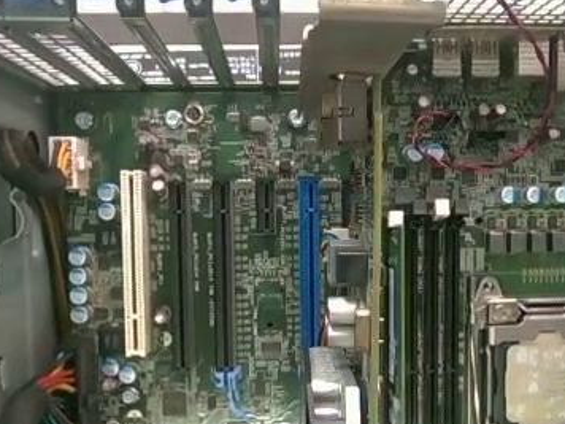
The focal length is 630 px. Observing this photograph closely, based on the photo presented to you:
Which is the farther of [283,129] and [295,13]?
[283,129]

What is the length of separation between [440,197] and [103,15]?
0.173 metres

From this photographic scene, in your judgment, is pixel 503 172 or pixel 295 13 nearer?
pixel 295 13

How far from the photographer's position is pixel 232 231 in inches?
11.82

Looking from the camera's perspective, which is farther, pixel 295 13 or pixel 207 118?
pixel 207 118

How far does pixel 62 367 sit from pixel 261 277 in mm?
97

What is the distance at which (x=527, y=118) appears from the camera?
302 mm

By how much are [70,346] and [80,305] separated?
21mm

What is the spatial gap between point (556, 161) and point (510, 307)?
7.5 centimetres

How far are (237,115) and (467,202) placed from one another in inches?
4.55

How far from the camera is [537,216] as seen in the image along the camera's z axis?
30.1cm

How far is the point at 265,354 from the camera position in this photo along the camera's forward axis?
30.0 centimetres

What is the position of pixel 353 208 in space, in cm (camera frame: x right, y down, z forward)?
(3.4, -0.1, 30.1)

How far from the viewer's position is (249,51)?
0.784 feet

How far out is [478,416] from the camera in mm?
298

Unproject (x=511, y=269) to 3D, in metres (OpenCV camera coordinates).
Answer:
(0.113, 0.028, 0.301)

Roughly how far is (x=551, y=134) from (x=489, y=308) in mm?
88

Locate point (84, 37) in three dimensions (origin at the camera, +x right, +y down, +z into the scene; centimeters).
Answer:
(-6.6, -5.8, 21.4)

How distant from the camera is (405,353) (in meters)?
0.298

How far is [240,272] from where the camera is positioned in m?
0.301

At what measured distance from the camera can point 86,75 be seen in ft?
0.886
